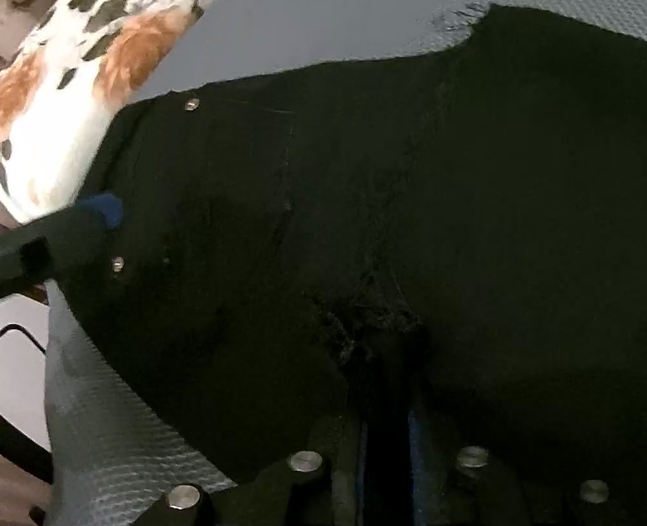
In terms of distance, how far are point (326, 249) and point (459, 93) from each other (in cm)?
9.3

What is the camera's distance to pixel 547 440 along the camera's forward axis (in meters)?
0.087

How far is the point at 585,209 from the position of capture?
10.6 cm

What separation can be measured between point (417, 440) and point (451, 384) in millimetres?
39

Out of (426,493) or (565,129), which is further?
(565,129)

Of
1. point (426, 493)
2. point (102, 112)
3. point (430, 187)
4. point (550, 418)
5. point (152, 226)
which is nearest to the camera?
point (426, 493)

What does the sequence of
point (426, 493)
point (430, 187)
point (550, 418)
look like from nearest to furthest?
point (426, 493)
point (550, 418)
point (430, 187)

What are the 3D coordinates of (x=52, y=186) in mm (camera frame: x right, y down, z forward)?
(-379, -107, 454)

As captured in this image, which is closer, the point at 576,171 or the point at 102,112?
the point at 576,171

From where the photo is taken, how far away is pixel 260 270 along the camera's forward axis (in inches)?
6.89

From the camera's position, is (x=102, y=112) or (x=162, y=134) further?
(x=102, y=112)

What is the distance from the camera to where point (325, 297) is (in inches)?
6.01

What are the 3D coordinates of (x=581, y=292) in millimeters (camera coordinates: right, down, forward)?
(76, 8, 101)

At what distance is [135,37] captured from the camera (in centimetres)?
45.8

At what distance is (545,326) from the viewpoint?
0.102 metres

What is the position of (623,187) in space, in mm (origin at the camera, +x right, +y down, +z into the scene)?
(94, -25, 99)

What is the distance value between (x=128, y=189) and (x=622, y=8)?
32.2 cm

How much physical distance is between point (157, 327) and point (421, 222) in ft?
0.452

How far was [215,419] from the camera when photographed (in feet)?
0.502

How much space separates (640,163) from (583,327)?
6.0cm

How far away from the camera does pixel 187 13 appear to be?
471 mm

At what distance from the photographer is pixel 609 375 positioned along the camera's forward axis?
0.085 m

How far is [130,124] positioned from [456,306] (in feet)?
0.895
